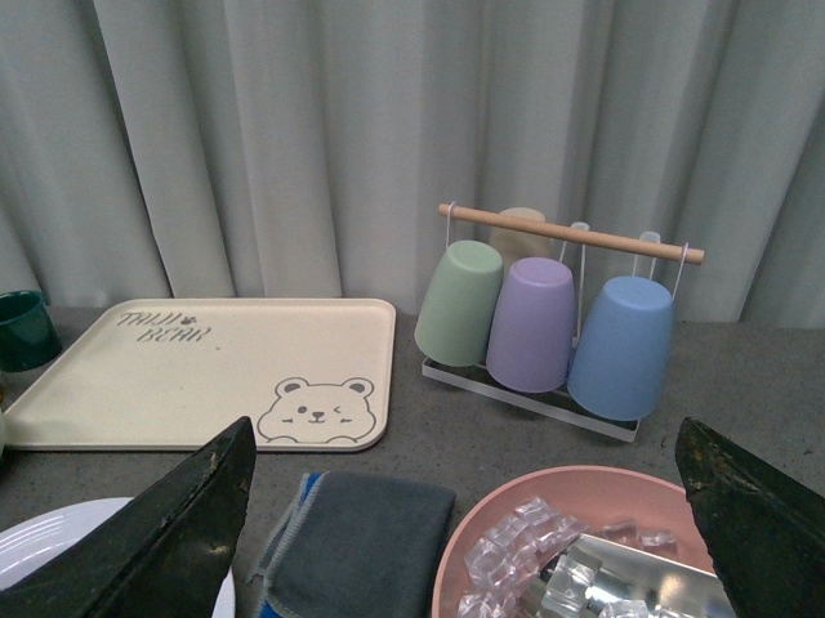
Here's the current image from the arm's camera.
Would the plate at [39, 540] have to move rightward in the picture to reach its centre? yes
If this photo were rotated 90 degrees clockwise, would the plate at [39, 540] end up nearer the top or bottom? top
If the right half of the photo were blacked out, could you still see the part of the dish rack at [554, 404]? no
